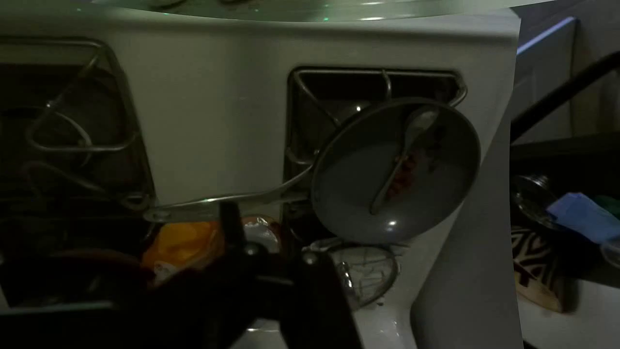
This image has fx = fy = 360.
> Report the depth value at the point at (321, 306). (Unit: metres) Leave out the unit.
0.081
